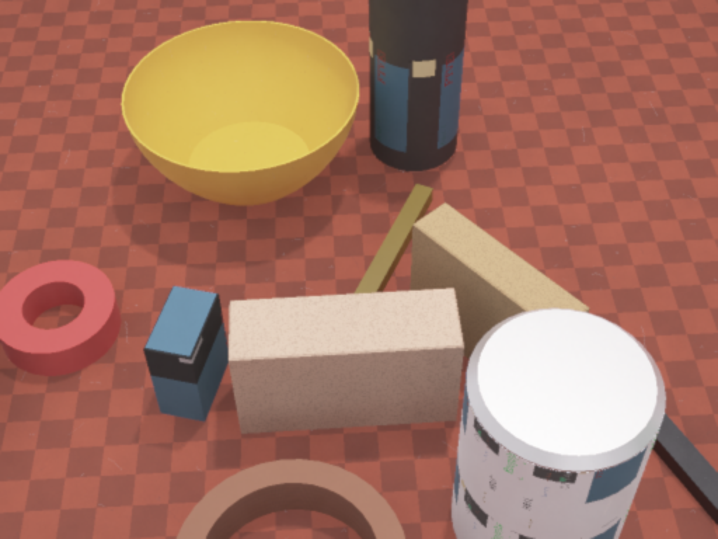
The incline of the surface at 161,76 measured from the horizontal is 70 deg.
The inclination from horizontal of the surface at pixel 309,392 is 90 deg.
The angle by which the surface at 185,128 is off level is 50 deg.
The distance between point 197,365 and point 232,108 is 0.22 m.
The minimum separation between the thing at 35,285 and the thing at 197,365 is 0.04 m.
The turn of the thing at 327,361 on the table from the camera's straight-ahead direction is 87 deg.
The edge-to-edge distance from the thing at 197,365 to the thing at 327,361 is 0.01 m.
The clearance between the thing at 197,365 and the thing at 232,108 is 0.07 m.
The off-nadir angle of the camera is 41 deg.
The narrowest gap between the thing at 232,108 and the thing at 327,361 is 0.09 m.
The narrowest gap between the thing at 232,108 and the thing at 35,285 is 0.06 m.
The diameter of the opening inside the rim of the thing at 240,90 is 0.13 m.
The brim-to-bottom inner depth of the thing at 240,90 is 0.05 m.
